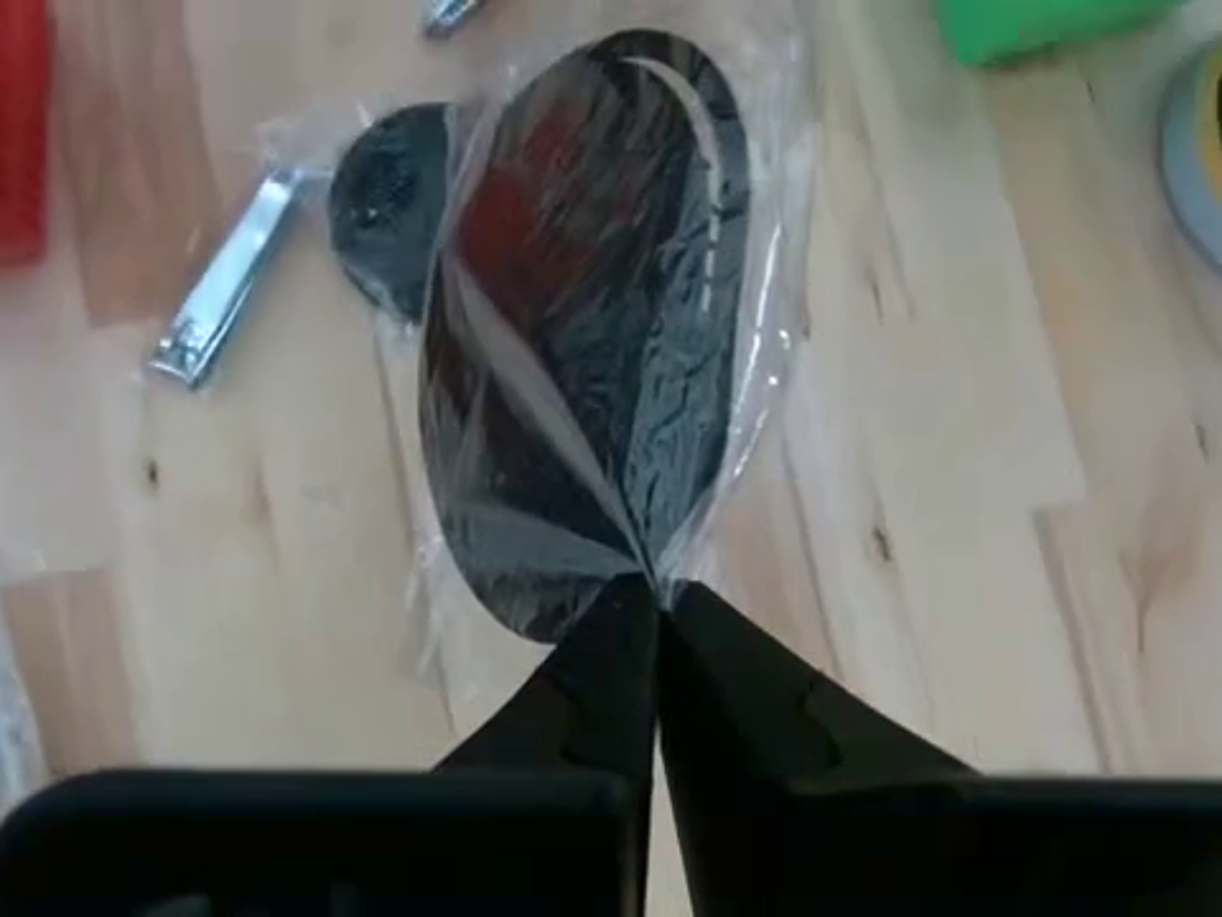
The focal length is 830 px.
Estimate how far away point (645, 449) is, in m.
0.108
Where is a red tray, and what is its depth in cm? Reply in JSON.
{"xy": [1, 225], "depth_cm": 22.8}
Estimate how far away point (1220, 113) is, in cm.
25.8
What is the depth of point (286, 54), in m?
0.273
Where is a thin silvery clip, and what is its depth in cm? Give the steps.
Pixel: (204, 322)
Edges: (175, 377), (279, 169)
Span in pixels = √((279 − 175)² + (377 − 169)²) = 233 px
Physical span ≈ 7.4 cm
Depth = focal length × physical span ÷ span in pixels = 830 × 7.4 ÷ 233 = 26.4 cm
